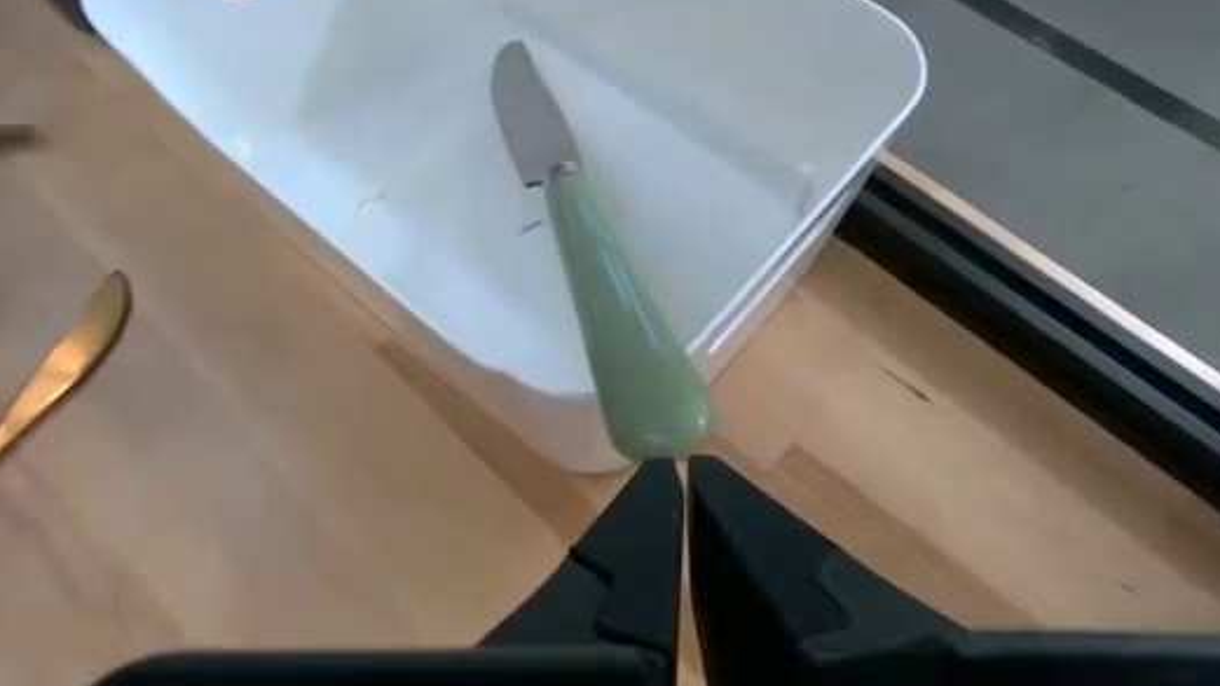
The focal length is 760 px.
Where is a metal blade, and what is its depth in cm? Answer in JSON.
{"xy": [532, 122], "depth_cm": 25.2}
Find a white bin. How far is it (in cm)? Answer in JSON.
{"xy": [734, 76], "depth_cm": 24.2}
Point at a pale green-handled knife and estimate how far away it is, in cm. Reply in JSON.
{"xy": [652, 389], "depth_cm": 13.9}
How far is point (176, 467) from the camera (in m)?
0.227
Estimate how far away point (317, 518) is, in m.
0.221
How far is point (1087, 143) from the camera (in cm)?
142.6
